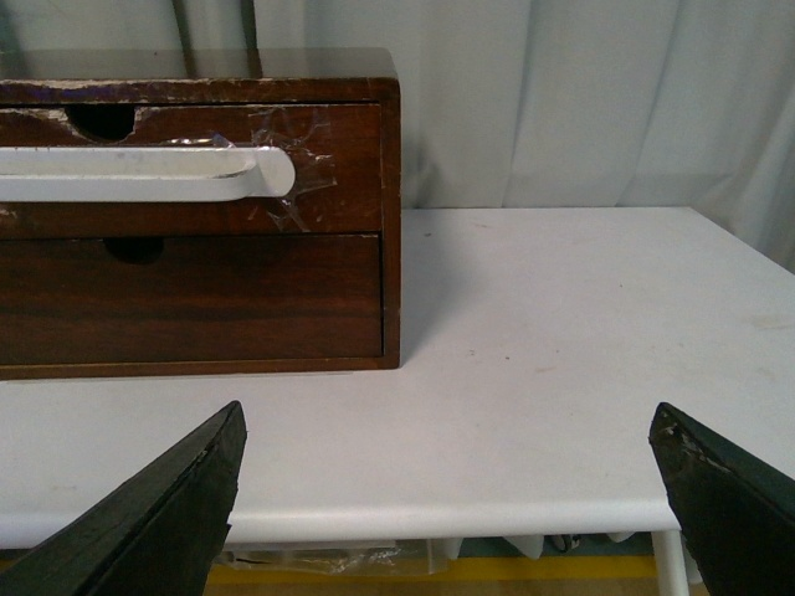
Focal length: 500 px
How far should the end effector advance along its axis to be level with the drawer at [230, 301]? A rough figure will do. 9 inches
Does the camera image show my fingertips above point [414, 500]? Yes
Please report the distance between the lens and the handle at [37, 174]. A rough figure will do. 11 inches
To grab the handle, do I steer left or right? Left
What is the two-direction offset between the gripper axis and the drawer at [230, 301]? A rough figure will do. 5 inches to the left and 4 inches down
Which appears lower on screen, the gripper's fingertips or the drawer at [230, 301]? The gripper's fingertips
